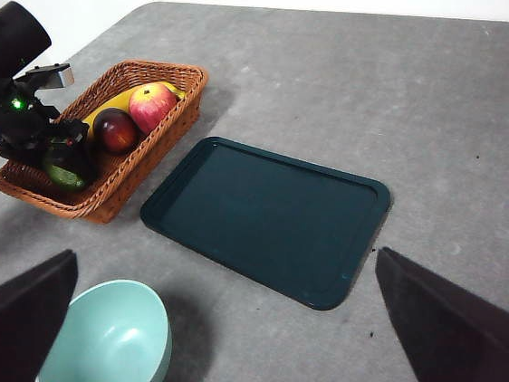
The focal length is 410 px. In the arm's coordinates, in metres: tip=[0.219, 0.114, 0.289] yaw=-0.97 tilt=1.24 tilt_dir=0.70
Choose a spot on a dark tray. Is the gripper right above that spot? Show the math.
Dark tray: at (268, 214)
Where the gripper would land: below the picture
Error right in the picture: about -0.021 m
Error up in the picture: about 0.244 m
Picture right, in the arm's axes = (cos(yaw), sin(yaw)) = (cos(-0.97), sin(-0.97)) = (0.565, -0.825)
Picture up, in the arm's axes = (-sin(yaw), cos(yaw)) = (0.825, 0.565)
Move = error right * picture right + error up * picture up = -0.021 * (0.565, -0.825) + 0.244 * (0.825, 0.565) = (0.189, 0.155) m
Target = tip + move = (0.219, 0.114) + (0.189, 0.155) = (0.408, 0.269) m
Length of the move = sqrt(0.189^2 + 0.155^2) = 0.244 m
Lined up (within 0.02 m)? 0.244 >= 0.02, so no
